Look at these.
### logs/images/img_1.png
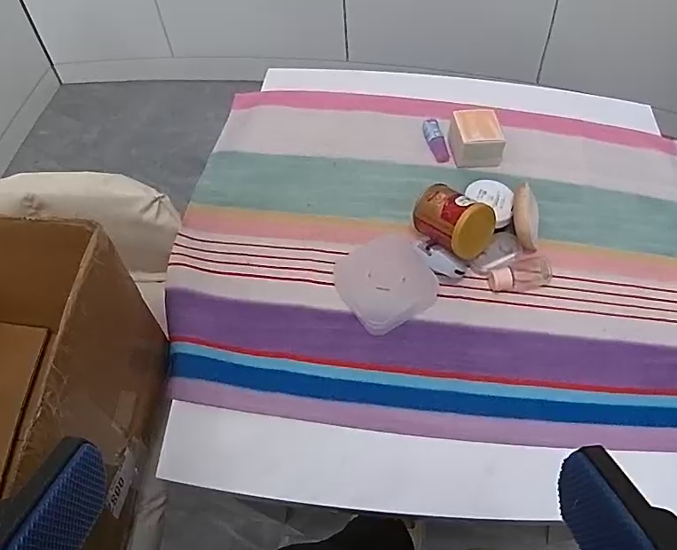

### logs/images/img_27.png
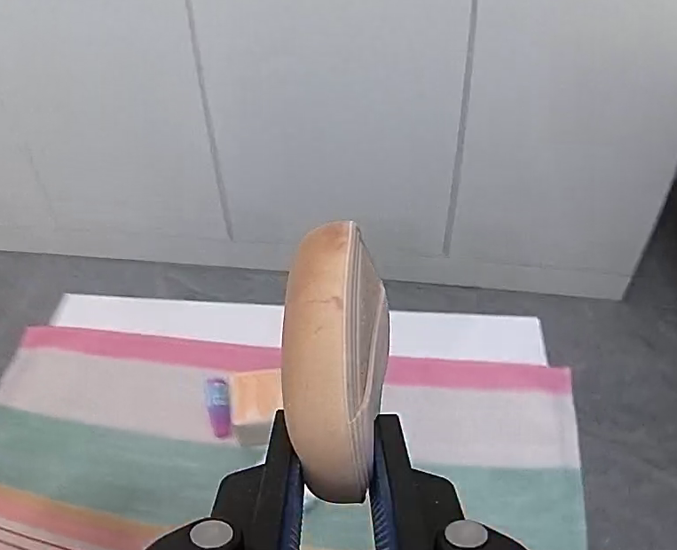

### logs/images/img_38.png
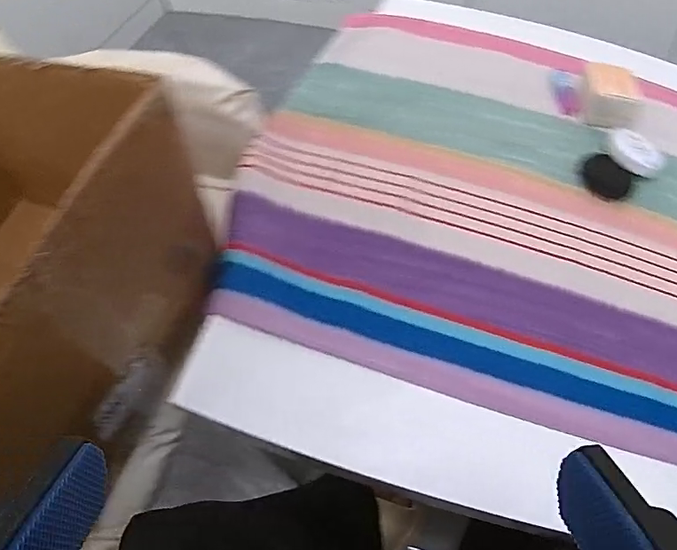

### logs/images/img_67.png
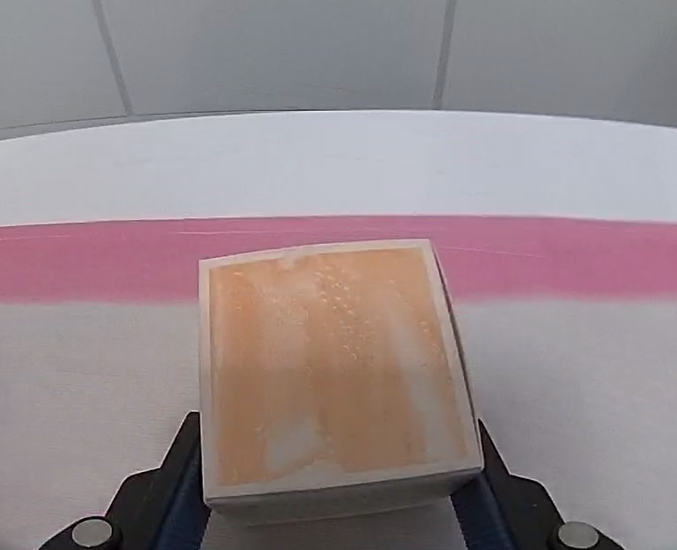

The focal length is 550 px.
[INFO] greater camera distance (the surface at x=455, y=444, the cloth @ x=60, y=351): the cloth @ x=60, y=351
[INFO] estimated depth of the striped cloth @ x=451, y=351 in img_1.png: 499 mm
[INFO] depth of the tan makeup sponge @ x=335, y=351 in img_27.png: 99 mm
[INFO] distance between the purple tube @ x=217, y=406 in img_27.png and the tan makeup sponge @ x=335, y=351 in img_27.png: 416 mm
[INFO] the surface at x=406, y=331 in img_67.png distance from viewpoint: 102 mm
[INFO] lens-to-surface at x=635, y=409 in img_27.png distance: 970 mm
